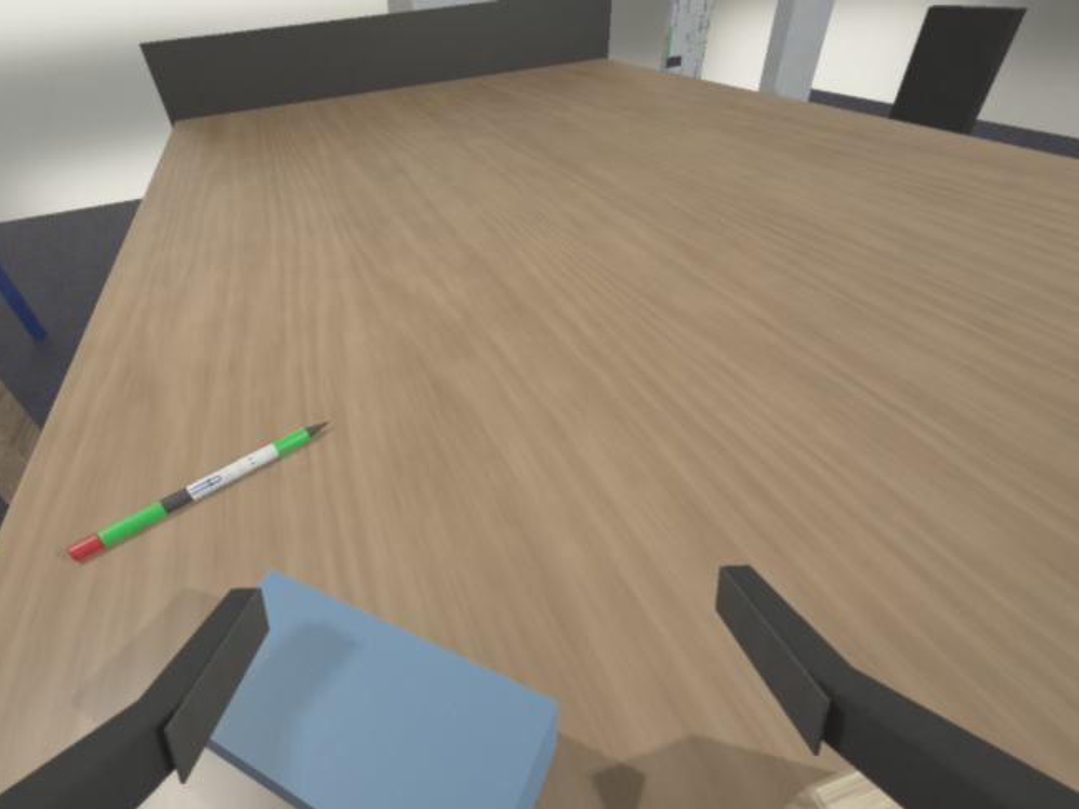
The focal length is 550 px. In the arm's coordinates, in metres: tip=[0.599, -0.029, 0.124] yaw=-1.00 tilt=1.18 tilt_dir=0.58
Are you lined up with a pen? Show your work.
Pen: pixel (189, 493)
Spot straight below the gripper: (506, 733)
Error right in the image: about -0.159 m
Error up in the image: about 0.140 m
Image right, in the arm's axes = (cos(yaw), sin(yaw)) = (cos(-1.00), sin(-1.00)) = (0.540, -0.841)
Image up, in the arm's axes = (-sin(yaw), cos(yaw)) = (0.841, 0.540)
Move = error right * image right + error up * image up = -0.159 * (0.540, -0.841) + 0.140 * (0.841, 0.540) = (0.032, 0.209) m
New position = tip + move = (0.599, -0.029) + (0.032, 0.209) = (0.631, 0.180) m
Distance to move = sqrt(0.032^2 + 0.209^2) = 0.211 m
Lined up (within 0.02 m)? 0.211 >= 0.02, so no
